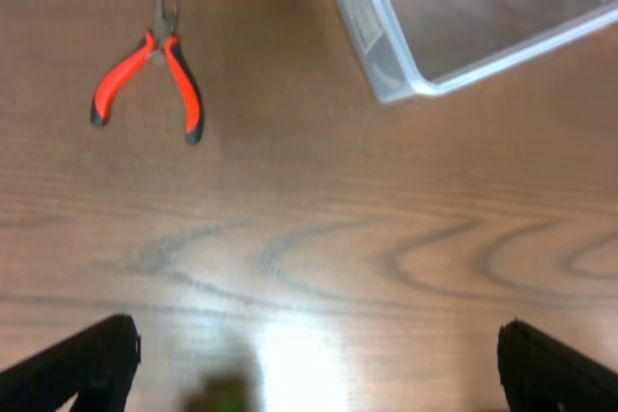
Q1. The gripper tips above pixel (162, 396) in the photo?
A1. yes

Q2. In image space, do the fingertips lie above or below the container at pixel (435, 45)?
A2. below

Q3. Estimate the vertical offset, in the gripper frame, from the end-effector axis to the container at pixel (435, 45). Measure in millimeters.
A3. up 56 mm

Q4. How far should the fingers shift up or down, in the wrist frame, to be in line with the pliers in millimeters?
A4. up 62 mm

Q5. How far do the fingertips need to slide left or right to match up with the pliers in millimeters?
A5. left 123 mm

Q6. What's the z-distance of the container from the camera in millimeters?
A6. 333 mm

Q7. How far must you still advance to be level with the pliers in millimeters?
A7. 243 mm

